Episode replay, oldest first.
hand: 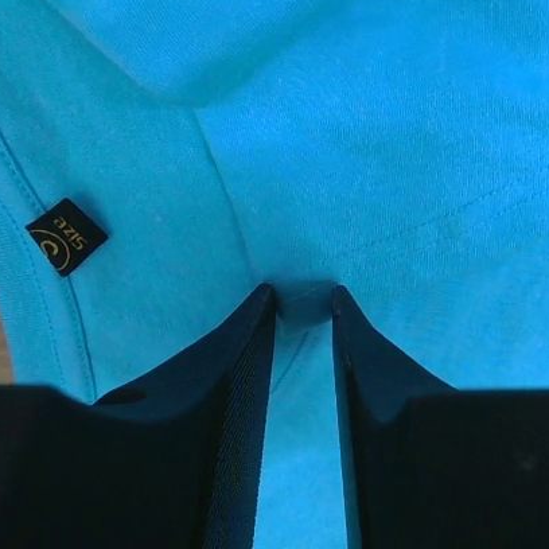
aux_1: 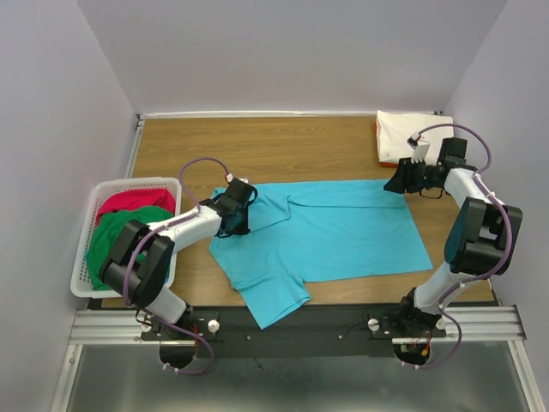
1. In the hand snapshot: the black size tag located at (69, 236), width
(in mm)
16
